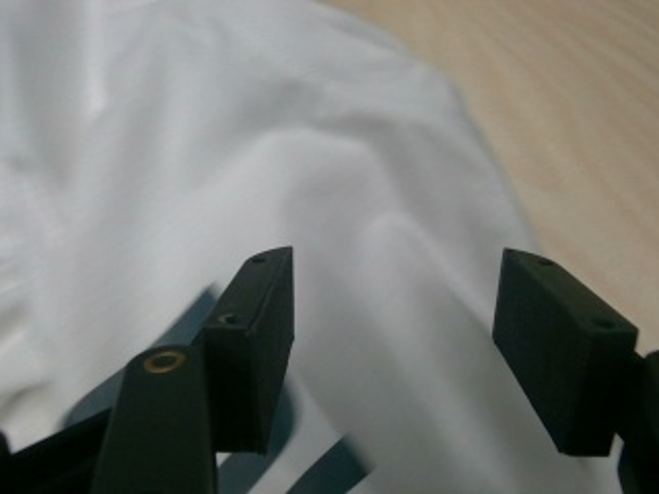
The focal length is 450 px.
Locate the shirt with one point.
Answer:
(225, 175)

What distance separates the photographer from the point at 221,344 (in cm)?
7.3

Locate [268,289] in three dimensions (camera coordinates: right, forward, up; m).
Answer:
(-0.011, 0.086, -0.008)

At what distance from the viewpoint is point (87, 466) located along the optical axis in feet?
0.212

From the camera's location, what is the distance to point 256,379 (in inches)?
2.93

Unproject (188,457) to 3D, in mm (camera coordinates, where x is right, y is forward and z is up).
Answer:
(-16, 51, -24)

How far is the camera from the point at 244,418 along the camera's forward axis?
76mm

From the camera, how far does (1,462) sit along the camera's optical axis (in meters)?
0.056

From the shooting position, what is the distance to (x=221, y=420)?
76 millimetres

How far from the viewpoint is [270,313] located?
84 mm

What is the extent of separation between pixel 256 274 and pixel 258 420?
2.9 centimetres

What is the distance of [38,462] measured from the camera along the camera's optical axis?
0.061 m

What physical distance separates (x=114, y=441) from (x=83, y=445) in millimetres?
16
